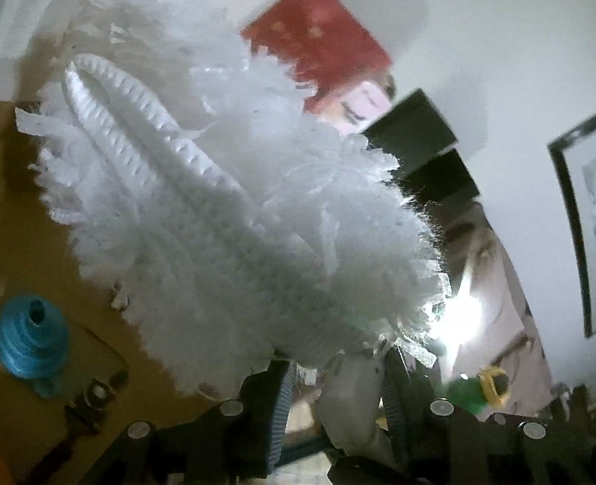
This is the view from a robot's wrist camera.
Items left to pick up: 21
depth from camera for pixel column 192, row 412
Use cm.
around 21.8 cm
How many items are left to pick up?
There are 21 items left to pick up.
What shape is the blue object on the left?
Rounded, with a hole on top
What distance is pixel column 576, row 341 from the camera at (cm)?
around 155.0 cm
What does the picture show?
A black gripper holds a fluffy white object with a woven loop above a brown surface, with a bright light and a white wall in the background.
